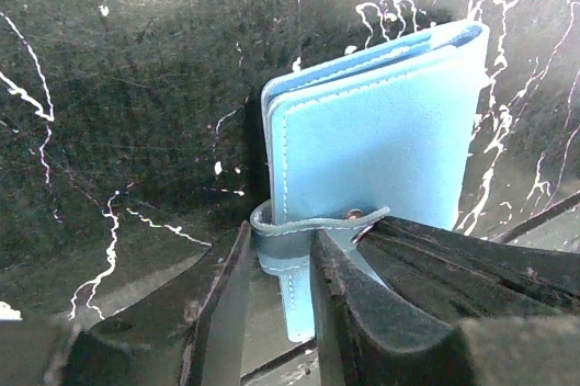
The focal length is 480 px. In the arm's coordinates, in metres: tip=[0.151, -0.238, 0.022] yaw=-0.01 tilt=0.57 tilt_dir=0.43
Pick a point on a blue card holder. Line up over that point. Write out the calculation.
Blue card holder: at (368, 114)
Going straight down, the gripper lands at: (276, 235)
Offset right in the picture ≈ 0.026 m
Offset up in the picture ≈ 0.040 m
Picture right, in the arm's axes = (cos(yaw), sin(yaw)) = (cos(-0.01), sin(-0.01)) = (1.000, -0.010)
Picture up, in the arm's axes = (-sin(yaw), cos(yaw)) = (0.010, 1.000)
Move = offset right × picture right + offset up × picture up = 0.026 × (1.000, -0.010) + 0.040 × (0.010, 1.000) = (0.026, 0.040) m
Target = tip + move = (0.151, -0.238) + (0.026, 0.040) = (0.177, -0.198) m
Distance to move = √(0.026² + 0.040²) = 0.048 m
Lined up already (within 0.02 m)? 0.048 ≥ 0.02, so no
